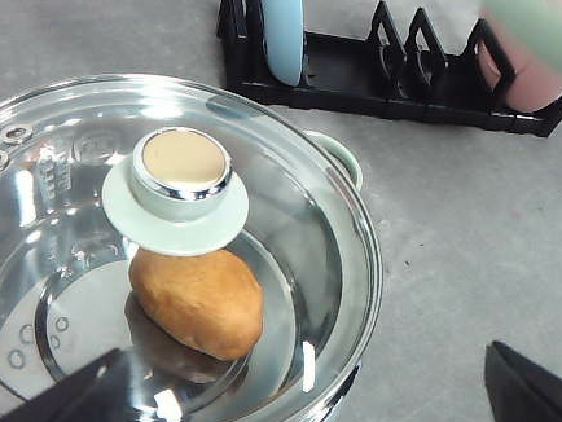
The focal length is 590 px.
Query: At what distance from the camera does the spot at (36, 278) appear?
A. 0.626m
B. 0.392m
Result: B. 0.392m
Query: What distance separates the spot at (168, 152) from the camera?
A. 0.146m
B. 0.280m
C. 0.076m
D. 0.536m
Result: B. 0.280m
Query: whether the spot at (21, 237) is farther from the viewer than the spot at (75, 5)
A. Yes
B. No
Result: B. No
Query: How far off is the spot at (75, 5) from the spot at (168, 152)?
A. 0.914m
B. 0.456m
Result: B. 0.456m
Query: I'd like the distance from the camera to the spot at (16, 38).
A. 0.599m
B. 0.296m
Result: A. 0.599m
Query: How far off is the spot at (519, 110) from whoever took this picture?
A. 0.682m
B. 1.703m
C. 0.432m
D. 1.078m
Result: A. 0.682m
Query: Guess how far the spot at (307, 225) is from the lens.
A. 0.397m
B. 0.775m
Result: A. 0.397m
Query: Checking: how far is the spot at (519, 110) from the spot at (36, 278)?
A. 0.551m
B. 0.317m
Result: A. 0.551m
